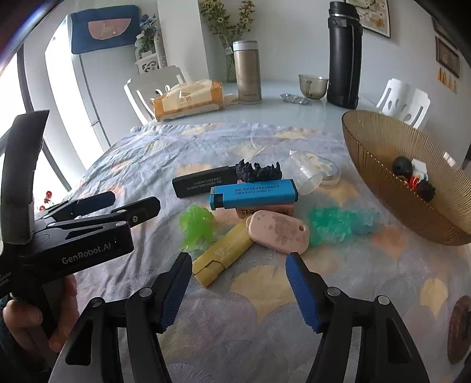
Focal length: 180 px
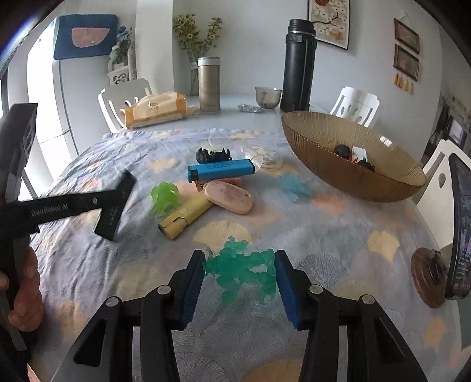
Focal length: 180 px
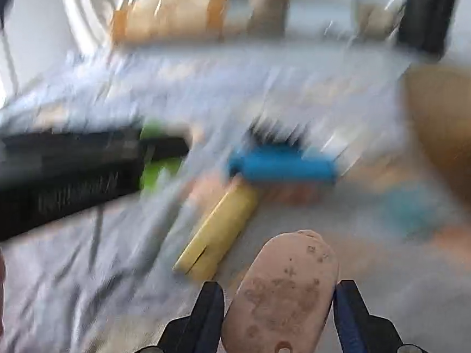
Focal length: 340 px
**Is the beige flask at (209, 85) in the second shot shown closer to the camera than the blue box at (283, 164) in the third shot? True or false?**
False

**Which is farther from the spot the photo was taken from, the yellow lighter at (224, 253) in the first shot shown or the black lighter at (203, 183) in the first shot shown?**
black lighter

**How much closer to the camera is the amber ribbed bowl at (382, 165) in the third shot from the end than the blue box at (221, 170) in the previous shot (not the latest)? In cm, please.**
9.7

